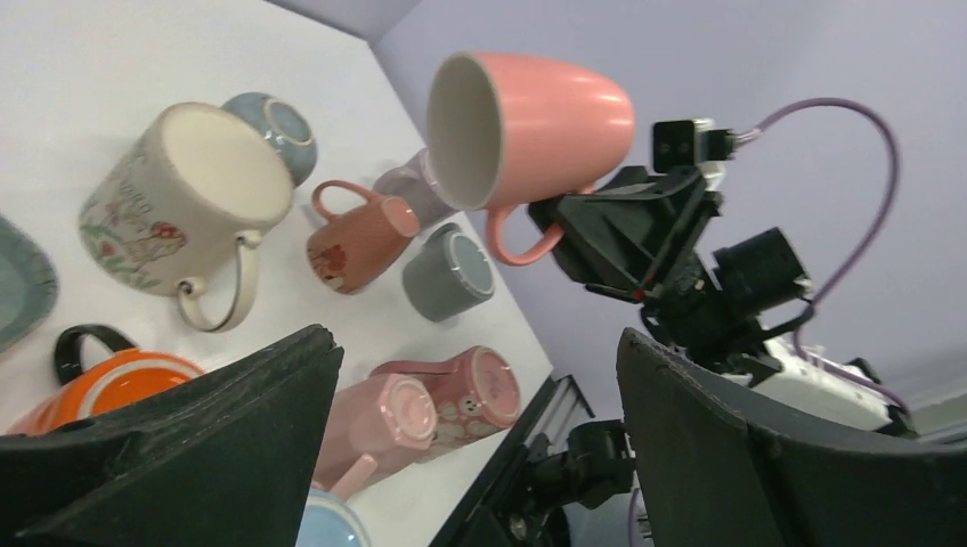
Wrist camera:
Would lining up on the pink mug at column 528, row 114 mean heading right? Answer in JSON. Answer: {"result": true}
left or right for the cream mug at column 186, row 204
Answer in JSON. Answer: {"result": "left"}
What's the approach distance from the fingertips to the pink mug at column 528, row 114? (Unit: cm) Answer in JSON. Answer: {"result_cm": 13.0}
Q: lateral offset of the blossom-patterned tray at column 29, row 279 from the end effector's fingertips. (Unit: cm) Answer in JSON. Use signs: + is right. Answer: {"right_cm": -28.4}
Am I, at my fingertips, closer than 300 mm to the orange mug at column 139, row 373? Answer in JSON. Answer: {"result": true}
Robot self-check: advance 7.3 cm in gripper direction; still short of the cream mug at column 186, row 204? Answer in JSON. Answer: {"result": true}
